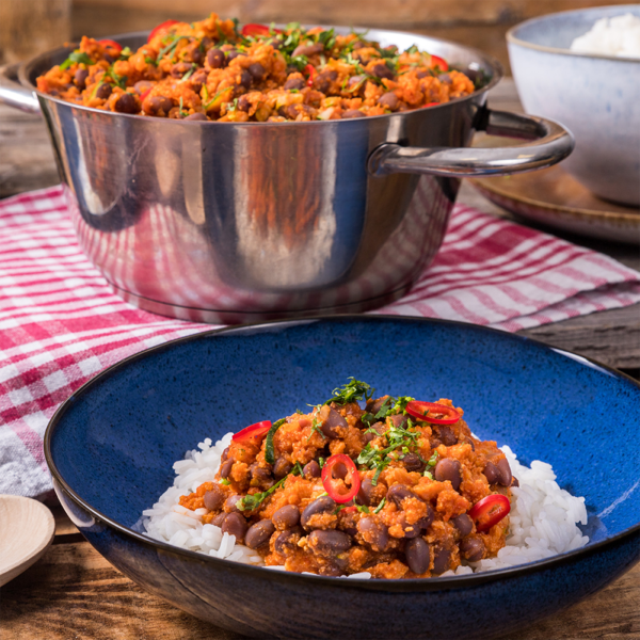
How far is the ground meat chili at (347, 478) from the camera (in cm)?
69.9
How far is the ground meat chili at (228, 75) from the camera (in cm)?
85.9
